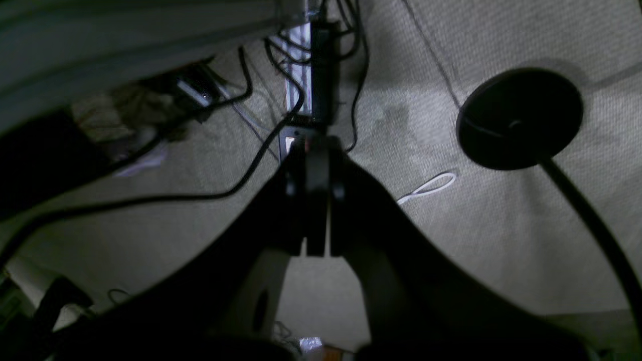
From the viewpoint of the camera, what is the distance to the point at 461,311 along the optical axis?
50mm

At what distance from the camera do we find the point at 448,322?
0.05 meters

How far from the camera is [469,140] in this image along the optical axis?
0.888 feet

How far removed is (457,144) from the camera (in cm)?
27.7

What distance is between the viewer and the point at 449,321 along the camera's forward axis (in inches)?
1.89
